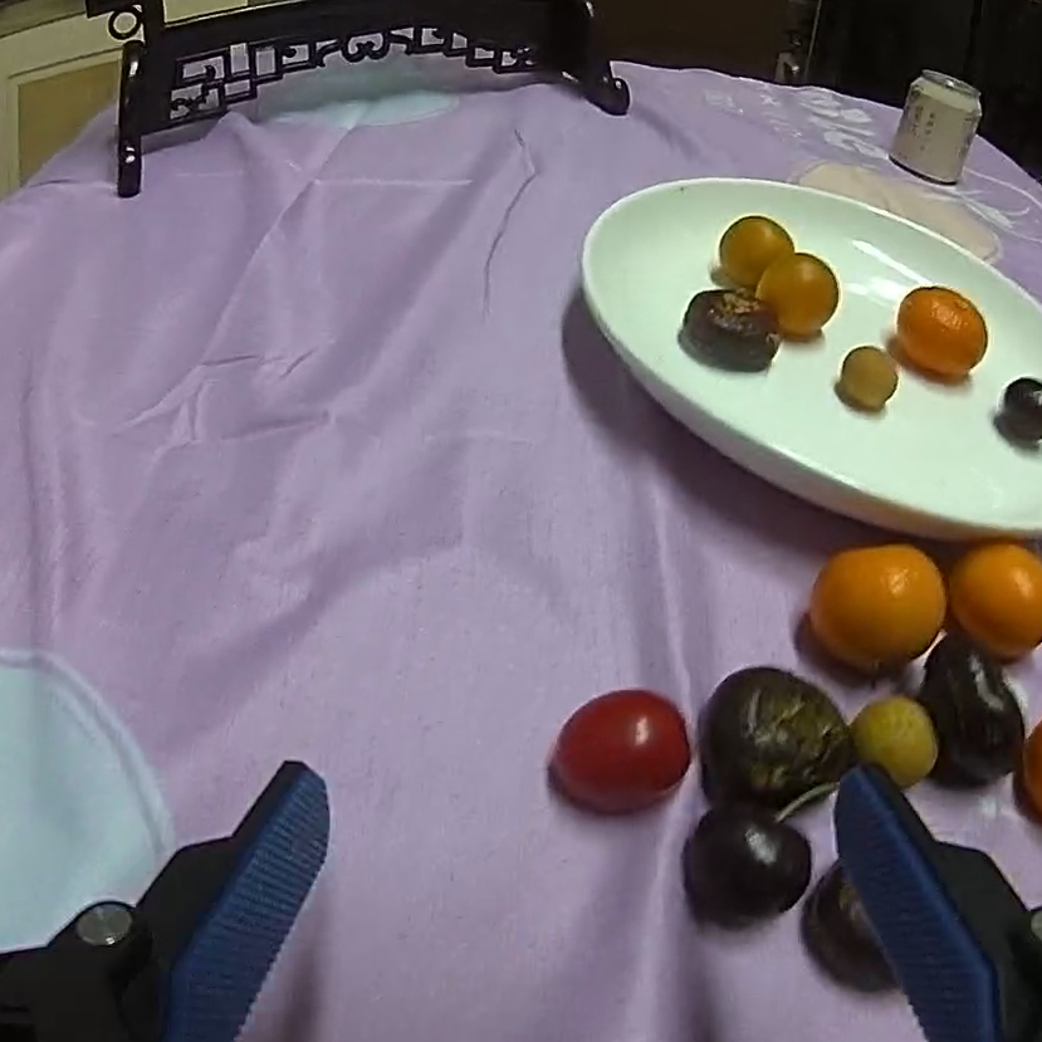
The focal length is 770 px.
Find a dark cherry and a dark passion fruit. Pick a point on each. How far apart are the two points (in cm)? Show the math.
Dark cherry: at (1031, 410), depth ≈ 28.5 cm
Dark passion fruit: at (730, 328), depth ≈ 29.1 cm
Gap across the image ≈ 13.6 cm
Depth gap = 29.1 − 28.5 = 0.6 cm
Straight-line distance = √(gap across the image² + depth gap²) = √(13.6² + 0.6²) = 13.6 cm
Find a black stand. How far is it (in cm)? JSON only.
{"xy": [353, 49], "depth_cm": 47.0}
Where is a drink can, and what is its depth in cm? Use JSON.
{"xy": [935, 127], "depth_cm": 51.0}
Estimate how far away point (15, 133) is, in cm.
93.0
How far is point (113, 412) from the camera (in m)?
0.255
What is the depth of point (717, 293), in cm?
29.9
